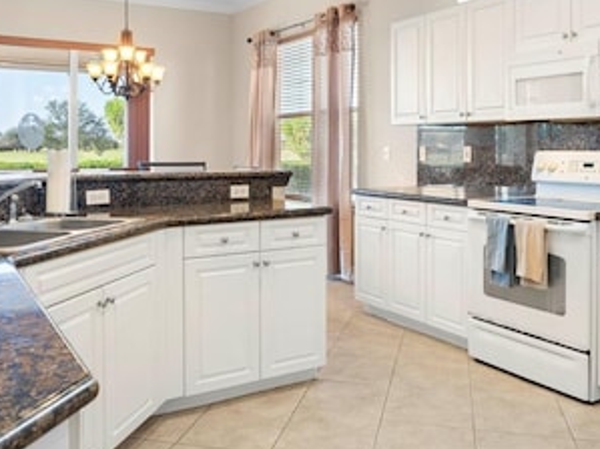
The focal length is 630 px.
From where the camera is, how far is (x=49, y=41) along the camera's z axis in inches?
245

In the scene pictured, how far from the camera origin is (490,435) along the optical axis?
8.97ft

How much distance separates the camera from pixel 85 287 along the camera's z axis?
2247mm

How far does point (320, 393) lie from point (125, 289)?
46.7 inches

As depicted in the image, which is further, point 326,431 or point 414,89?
point 414,89

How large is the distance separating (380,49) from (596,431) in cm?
329

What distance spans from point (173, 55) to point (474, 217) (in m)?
4.53

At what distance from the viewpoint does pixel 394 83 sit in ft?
15.0

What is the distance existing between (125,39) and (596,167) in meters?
3.62

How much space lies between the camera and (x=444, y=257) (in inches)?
151

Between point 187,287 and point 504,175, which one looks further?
point 504,175

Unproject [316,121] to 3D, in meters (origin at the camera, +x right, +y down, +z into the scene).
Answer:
(0.15, -0.94, 5.52)

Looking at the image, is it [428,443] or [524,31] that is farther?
[524,31]

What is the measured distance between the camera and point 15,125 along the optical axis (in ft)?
20.5

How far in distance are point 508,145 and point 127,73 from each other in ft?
10.00

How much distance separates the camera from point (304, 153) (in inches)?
239

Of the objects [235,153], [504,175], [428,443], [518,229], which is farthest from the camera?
[235,153]

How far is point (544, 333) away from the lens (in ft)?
10.5

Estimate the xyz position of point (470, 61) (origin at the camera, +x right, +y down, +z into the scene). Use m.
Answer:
(1.10, -1.06, 3.90)

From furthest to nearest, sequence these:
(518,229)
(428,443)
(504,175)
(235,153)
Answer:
(235,153), (504,175), (518,229), (428,443)

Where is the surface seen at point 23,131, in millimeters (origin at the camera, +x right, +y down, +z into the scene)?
(-2805, -964, 6311)

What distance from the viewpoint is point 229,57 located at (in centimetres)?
721

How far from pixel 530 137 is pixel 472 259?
972 millimetres
